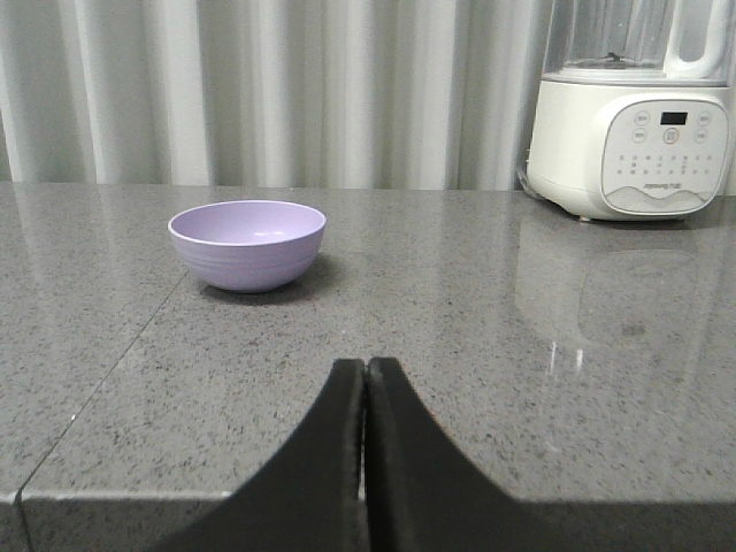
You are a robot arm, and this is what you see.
Estimate the camera's range to the spot at pixel (133,244).
60.5cm
Measure the spot at pixel (606,431) to the spot at pixel (664,275), straight line.
28.7cm
How far away from the viewer does the spot at pixel (613,97) sit?
64.5cm
What is the Euclidean distance between the spot at pixel (422,48) and the spot at pixel (240,252)?
52.7cm
